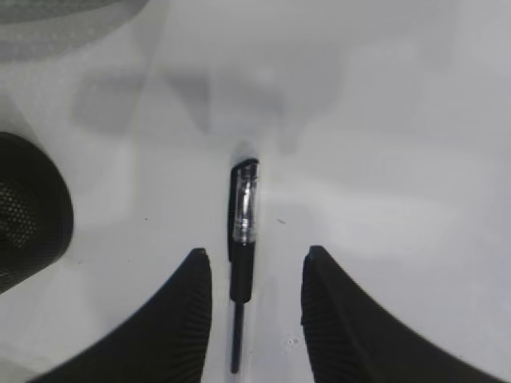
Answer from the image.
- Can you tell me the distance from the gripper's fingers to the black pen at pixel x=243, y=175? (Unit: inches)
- 2.0 inches
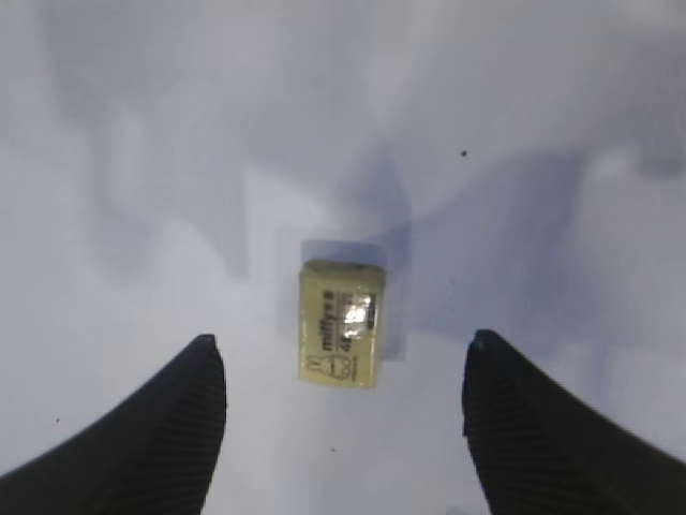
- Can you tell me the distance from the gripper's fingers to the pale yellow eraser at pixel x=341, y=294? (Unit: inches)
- 0.6 inches
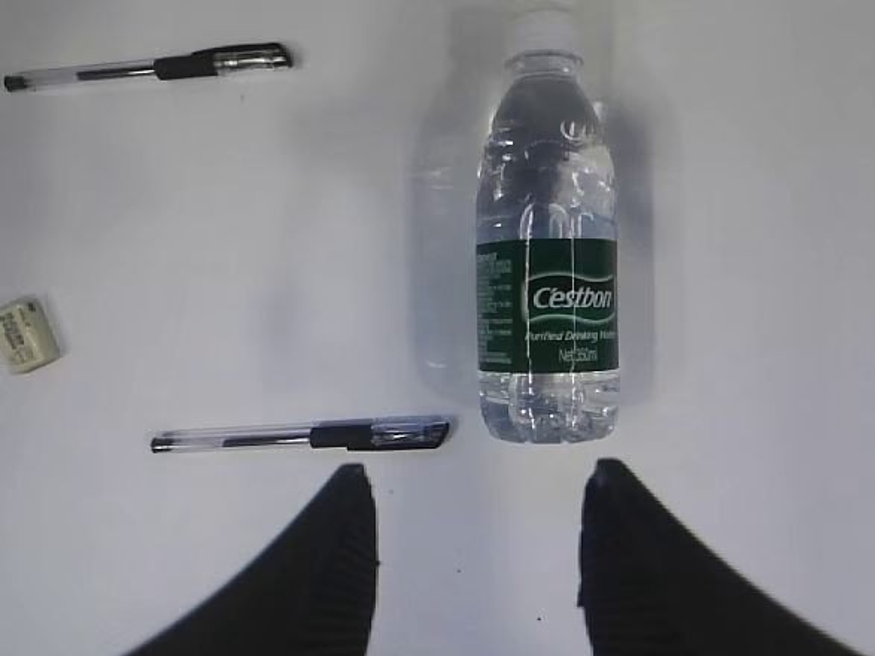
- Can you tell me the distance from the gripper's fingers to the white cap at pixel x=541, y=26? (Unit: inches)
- 9.2 inches
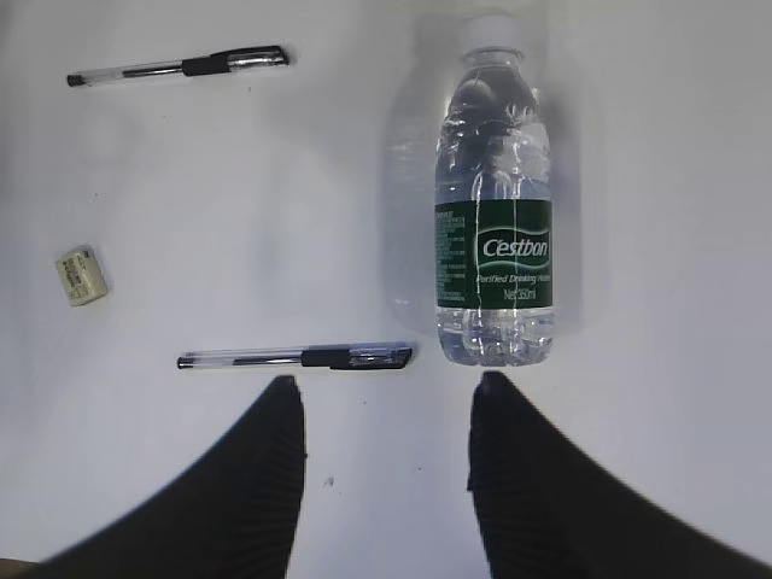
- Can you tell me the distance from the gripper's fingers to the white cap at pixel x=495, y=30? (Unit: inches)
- 9.2 inches
